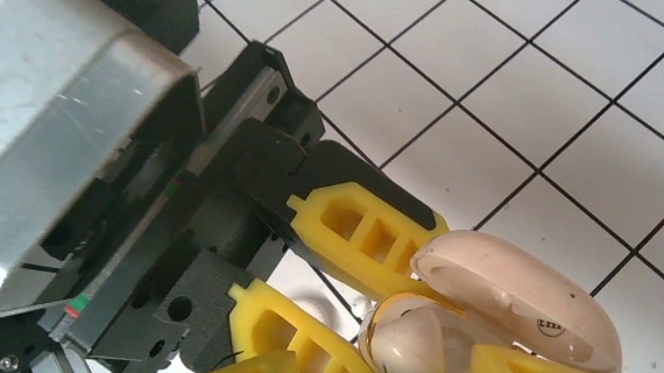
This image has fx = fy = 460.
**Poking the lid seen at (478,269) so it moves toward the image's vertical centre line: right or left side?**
right

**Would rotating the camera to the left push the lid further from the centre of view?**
yes

